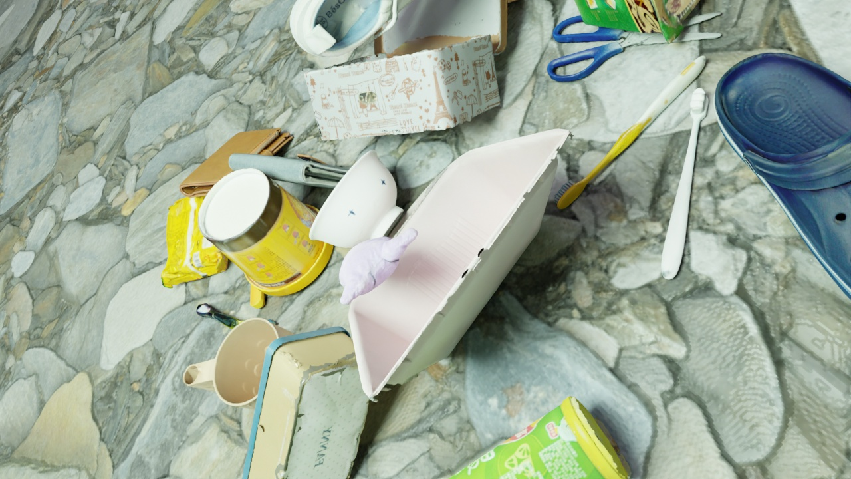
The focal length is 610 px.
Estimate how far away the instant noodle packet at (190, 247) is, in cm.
82.4
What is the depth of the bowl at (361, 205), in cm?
65.8
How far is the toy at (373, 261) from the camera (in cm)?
53.2
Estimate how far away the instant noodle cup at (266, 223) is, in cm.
69.3
